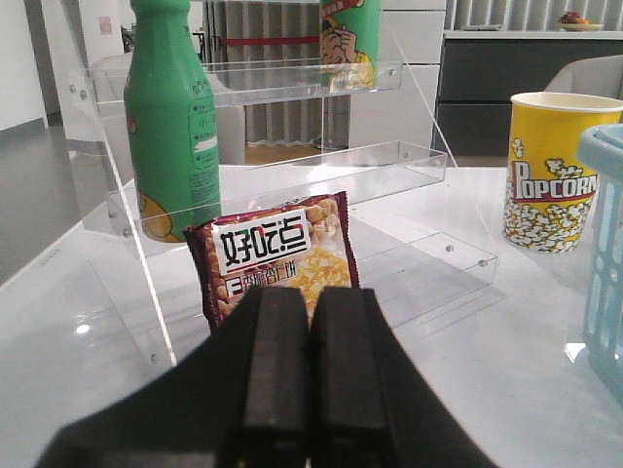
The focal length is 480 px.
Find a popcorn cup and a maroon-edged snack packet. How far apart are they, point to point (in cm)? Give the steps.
Popcorn cup: at (550, 185), depth ≈ 54.6 cm
Maroon-edged snack packet: at (293, 244), depth ≈ 37.7 cm
Difference across the image ≈ 29.1 cm
Depth difference = 54.6 - 37.7 = 16.9 cm
Straight-line distance = sqrt(difference across the image^2 + depth difference^2) = sqrt(29.1^2 + 16.9^2) = 33.7 cm
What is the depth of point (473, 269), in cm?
54.5
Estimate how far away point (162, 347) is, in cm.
41.8
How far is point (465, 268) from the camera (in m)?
0.548
